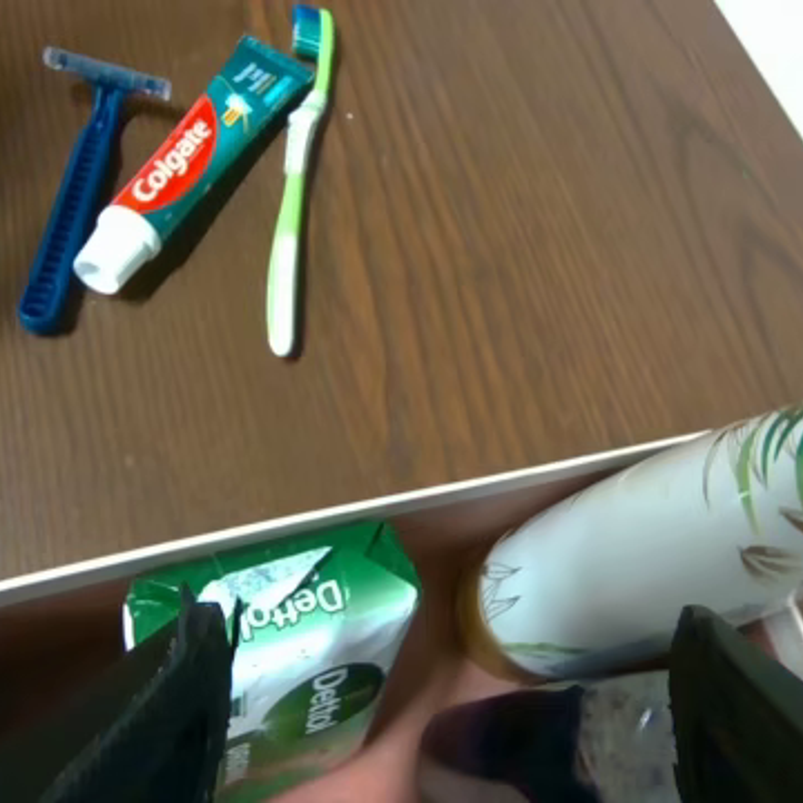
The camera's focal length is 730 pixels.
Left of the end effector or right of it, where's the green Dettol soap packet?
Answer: left
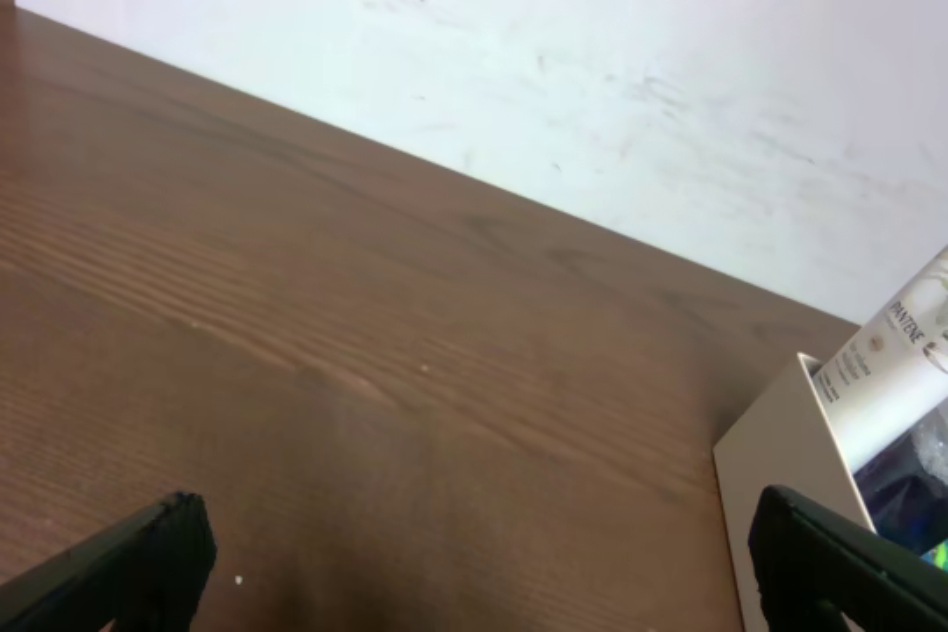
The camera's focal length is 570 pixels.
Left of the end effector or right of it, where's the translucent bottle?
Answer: right
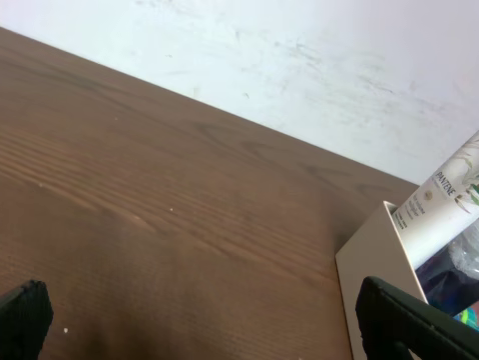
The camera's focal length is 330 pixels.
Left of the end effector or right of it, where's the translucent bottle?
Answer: right
